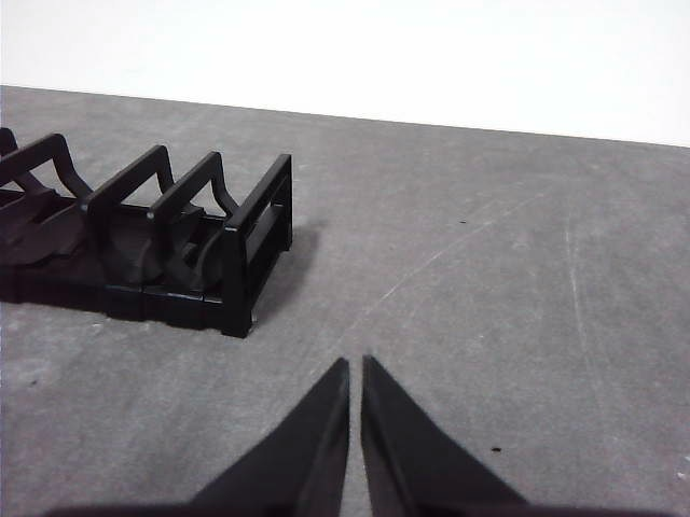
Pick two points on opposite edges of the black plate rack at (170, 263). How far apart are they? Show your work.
Actual size ≈ 12.1 cm
Edge pixels: (133, 319), (149, 151)
Size in the image = √((149 − 133)² + (319 − 151)²) = 169 px
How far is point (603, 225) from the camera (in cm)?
46.3
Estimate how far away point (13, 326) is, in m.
0.299
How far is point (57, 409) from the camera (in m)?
0.250
